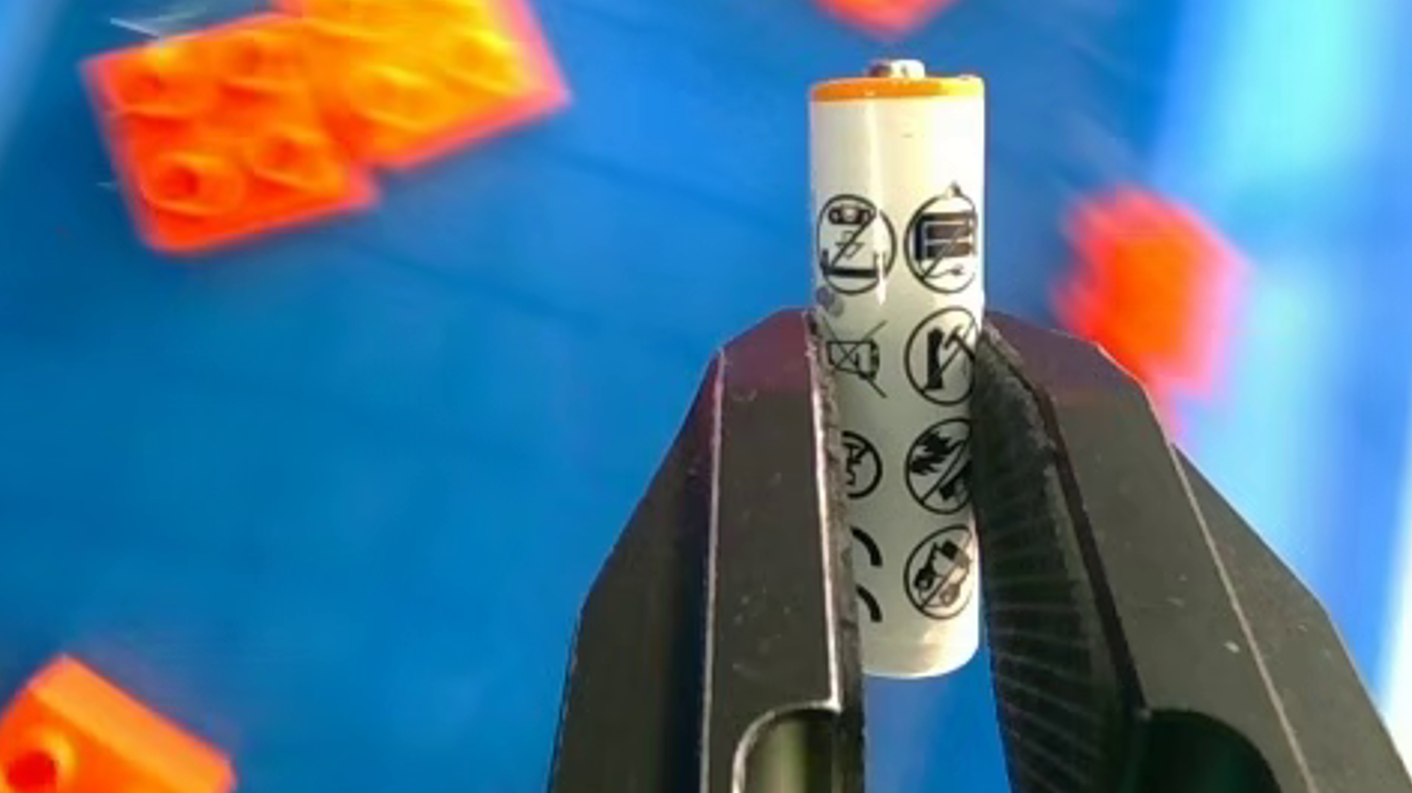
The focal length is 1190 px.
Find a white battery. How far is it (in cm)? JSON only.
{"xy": [895, 133], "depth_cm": 9.3}
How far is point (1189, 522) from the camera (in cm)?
6.8
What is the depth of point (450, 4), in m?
0.189
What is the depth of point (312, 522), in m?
0.176
